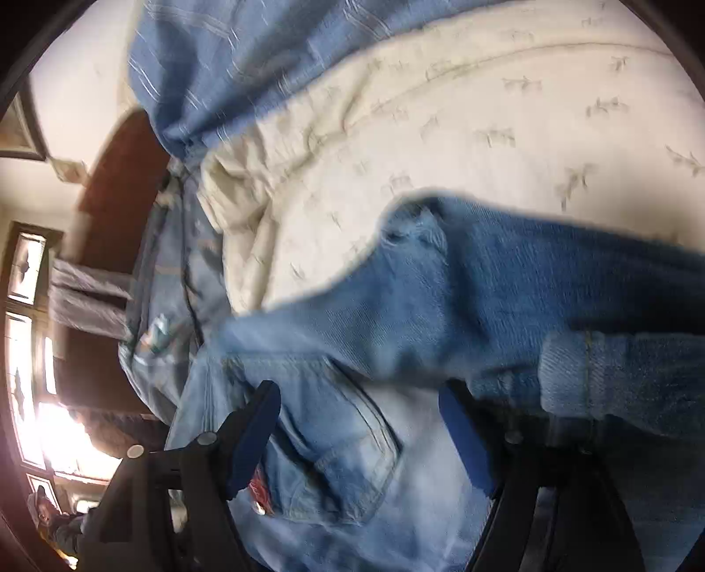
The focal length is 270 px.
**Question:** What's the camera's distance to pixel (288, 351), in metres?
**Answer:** Roughly 0.143 metres.

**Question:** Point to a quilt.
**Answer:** (440, 131)

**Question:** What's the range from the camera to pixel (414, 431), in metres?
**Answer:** Roughly 0.108 metres.

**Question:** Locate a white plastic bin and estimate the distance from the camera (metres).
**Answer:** This image doesn't seem to have a white plastic bin in it.

